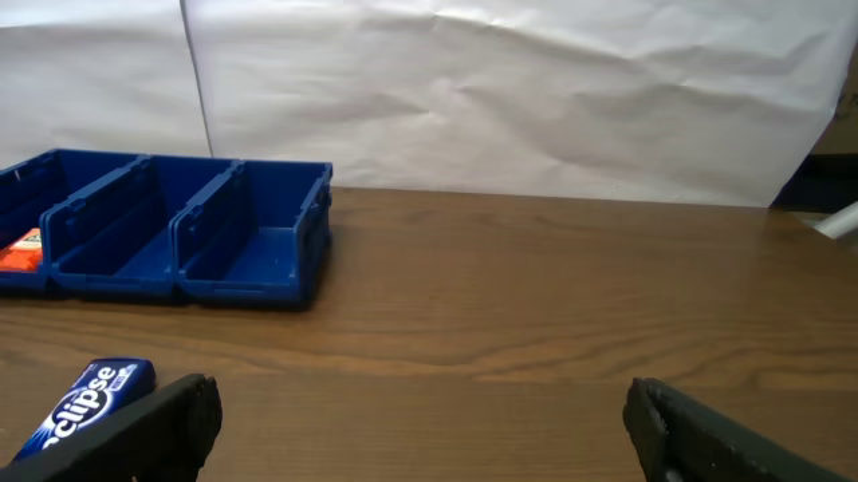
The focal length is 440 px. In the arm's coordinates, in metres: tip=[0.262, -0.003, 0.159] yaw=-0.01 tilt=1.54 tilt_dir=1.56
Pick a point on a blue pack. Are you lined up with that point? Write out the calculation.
Blue pack: at (114, 382)
Where the gripper would land if lowered straight down: below the picture
Error right in the picture: about -0.190 m
Error up in the picture: about 0.115 m
Picture right, in the arm's axes = (cos(yaw), sin(yaw)) = (cos(-0.01), sin(-0.01)) = (1.000, -0.010)
Picture up, in the arm's axes = (-sin(yaw), cos(yaw)) = (0.010, 1.000)
Move = error right * picture right + error up * picture up = -0.190 * (1.000, -0.010) + 0.115 * (0.010, 1.000) = (-0.189, 0.117) m
New position = tip + move = (0.262, -0.003) + (-0.189, 0.117) = (0.073, 0.114) m
Distance to move = sqrt((-0.189)^2 + 0.117^2) = 0.222 m
Lined up (within 0.02 m)? 0.222 >= 0.02, so no
